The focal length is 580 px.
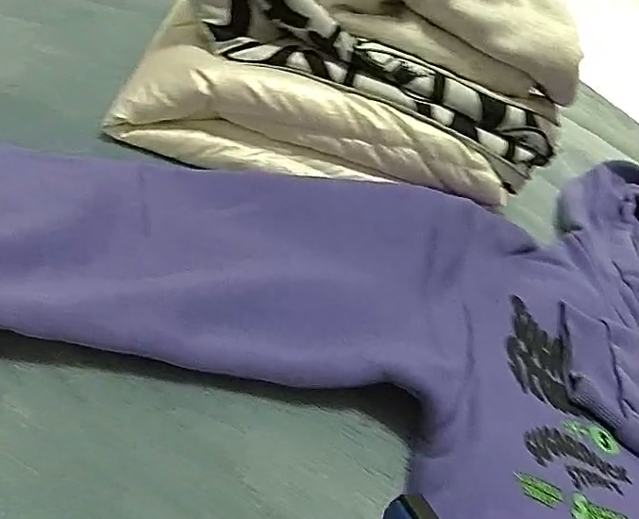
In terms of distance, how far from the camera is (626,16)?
1197 millimetres

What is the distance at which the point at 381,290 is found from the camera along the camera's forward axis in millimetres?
336

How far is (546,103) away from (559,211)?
195 mm

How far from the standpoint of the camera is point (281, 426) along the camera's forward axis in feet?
0.798

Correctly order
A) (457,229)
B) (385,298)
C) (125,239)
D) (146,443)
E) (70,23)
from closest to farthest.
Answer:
(146,443) → (125,239) → (385,298) → (457,229) → (70,23)

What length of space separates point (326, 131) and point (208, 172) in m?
0.083

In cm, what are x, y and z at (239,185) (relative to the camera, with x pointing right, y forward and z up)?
(-4.9, 36.4, 4.7)

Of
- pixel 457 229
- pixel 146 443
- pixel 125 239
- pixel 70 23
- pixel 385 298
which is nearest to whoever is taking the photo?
pixel 146 443

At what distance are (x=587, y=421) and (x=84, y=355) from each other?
0.301 m

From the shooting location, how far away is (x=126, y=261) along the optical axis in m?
0.271

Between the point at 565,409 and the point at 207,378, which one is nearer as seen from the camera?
the point at 207,378

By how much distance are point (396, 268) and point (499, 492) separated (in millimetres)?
151

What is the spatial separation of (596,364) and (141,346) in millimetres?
313

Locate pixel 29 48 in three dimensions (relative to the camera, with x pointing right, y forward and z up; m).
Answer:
(-0.248, 0.459, 0.202)

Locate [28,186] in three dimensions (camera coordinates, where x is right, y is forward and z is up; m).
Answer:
(-0.156, 0.290, 0.044)

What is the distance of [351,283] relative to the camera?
327 mm

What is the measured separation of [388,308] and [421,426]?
7.8 cm

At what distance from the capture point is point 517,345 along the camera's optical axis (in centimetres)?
35.2

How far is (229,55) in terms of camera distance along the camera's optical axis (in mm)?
382

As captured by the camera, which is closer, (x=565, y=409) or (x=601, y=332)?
(x=565, y=409)

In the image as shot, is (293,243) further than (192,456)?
Yes

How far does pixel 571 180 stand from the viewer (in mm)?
617

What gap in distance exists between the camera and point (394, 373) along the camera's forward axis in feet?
0.851
